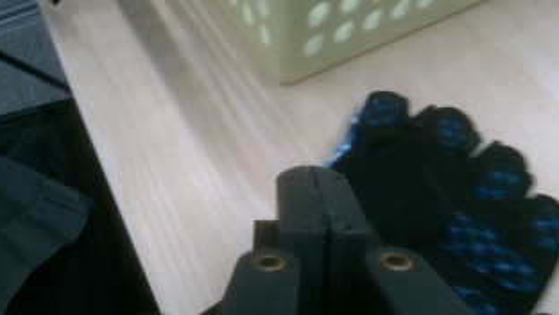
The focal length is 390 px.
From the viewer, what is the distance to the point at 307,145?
0.164 m

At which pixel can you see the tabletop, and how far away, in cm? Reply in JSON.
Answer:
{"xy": [189, 161], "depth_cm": 15.9}

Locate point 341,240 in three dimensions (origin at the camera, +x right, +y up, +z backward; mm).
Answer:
(12, -16, -76)

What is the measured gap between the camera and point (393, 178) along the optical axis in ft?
0.494

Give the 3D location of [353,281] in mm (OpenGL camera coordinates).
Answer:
(14, -24, -75)

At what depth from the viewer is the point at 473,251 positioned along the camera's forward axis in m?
0.137

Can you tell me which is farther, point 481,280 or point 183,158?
point 183,158

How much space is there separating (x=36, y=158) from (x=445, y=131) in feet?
0.883

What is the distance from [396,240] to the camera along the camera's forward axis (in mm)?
136

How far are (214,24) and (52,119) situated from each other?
207mm

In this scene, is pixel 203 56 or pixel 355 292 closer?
pixel 355 292

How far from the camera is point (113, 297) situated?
0.825ft

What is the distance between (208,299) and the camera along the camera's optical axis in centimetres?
13.2

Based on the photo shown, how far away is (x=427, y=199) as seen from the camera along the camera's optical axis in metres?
0.146

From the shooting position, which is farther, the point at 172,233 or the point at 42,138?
the point at 42,138

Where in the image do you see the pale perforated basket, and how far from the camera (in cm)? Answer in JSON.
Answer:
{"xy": [359, 11], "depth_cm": 15.9}

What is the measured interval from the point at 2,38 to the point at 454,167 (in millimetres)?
1262

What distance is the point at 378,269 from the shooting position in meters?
0.068

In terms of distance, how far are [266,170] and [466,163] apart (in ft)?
0.260
